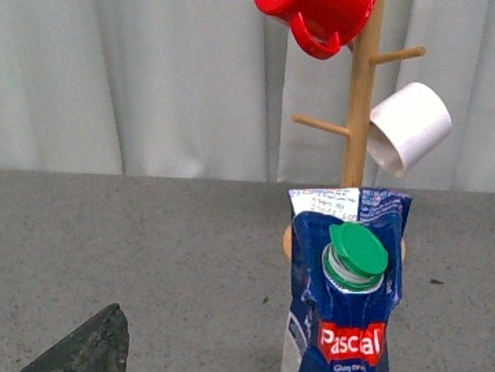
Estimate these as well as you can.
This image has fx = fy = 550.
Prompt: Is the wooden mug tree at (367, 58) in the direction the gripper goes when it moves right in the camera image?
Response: yes

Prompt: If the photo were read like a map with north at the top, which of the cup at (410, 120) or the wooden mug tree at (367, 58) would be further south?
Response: the cup

